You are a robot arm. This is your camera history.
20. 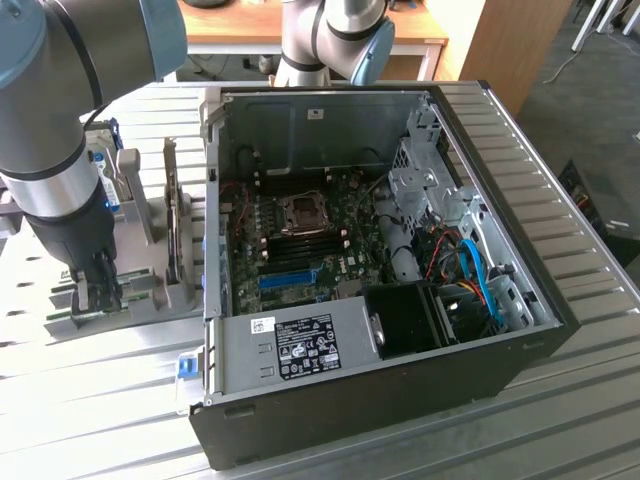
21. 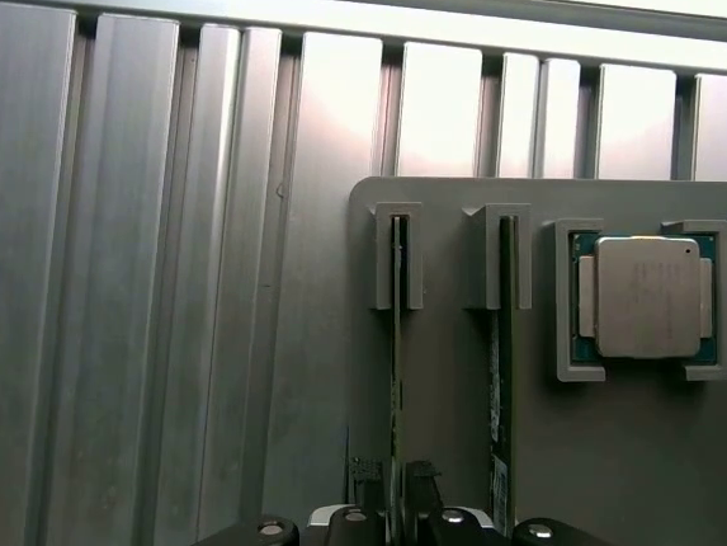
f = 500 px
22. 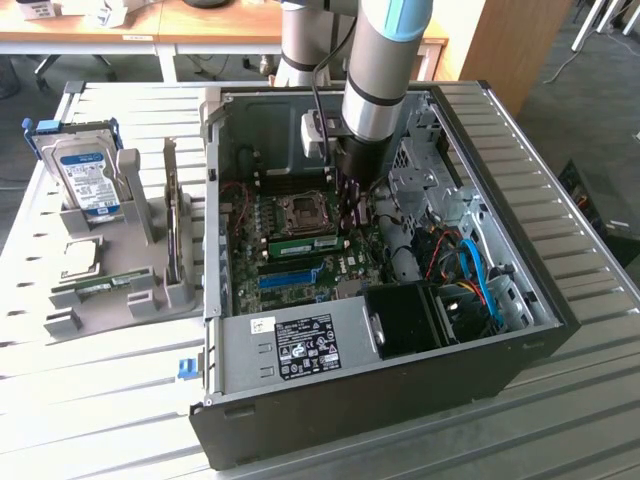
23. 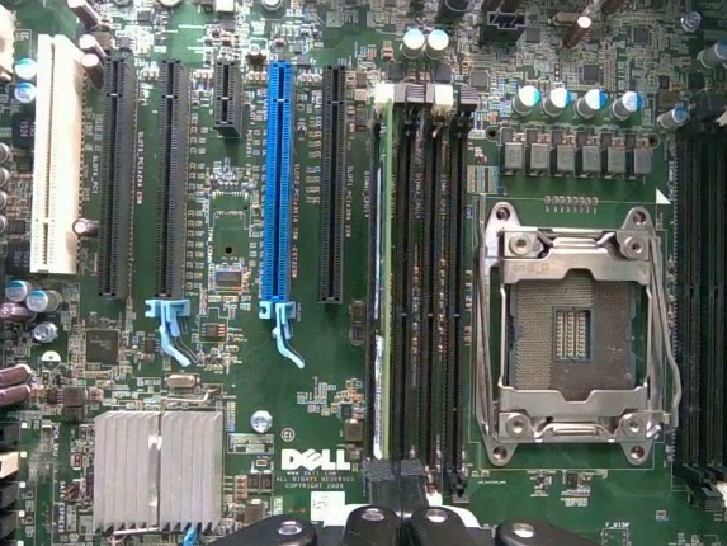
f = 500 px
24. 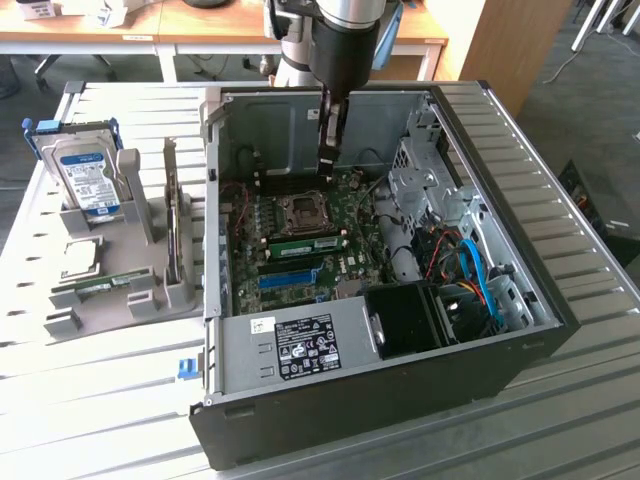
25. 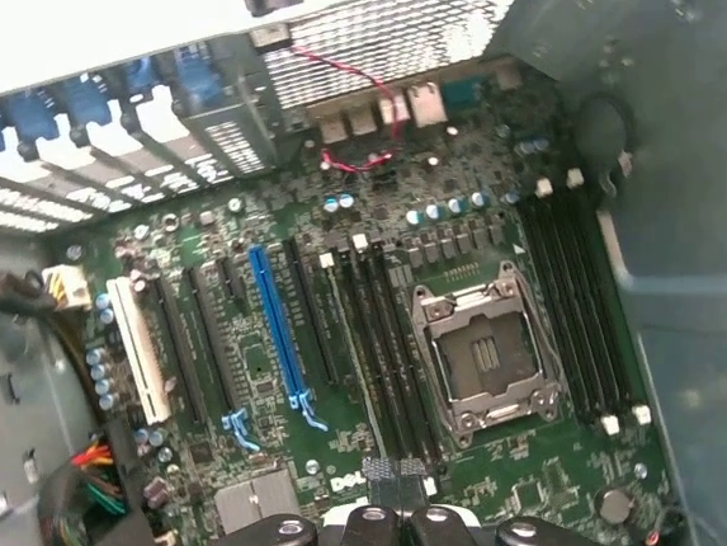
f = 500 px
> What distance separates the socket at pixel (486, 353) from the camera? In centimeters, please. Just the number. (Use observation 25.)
30.8
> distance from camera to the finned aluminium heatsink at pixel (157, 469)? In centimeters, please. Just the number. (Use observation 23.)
18.4
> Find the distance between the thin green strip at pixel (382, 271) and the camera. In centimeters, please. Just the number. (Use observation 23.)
19.0
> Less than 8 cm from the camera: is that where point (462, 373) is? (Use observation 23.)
no
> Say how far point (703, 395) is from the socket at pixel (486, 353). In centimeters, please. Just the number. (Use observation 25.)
11.7
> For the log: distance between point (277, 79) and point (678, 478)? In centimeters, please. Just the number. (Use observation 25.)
32.8
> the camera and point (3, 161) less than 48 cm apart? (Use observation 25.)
yes
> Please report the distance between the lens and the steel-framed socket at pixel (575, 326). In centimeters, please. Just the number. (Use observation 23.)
19.8
